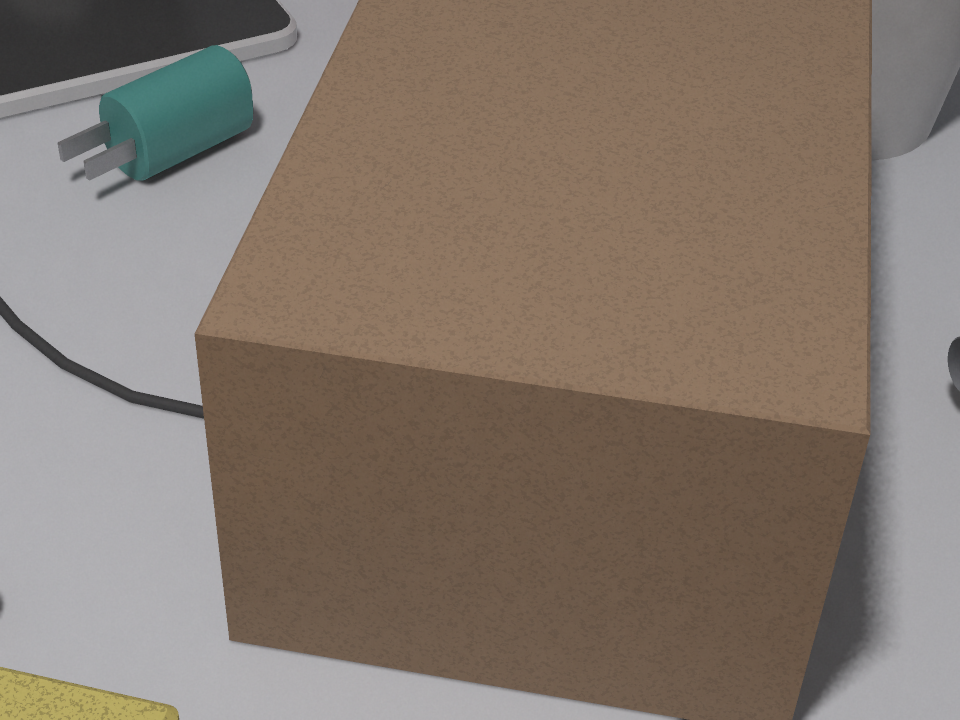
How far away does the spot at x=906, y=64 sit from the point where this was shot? 47.3 cm
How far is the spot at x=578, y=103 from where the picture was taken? 35.3 cm
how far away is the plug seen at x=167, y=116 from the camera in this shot 46.8 cm
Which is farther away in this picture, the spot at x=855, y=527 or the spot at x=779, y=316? the spot at x=855, y=527
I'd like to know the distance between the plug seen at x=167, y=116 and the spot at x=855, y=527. 22.9 cm
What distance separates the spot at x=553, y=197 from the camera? 32.7 cm
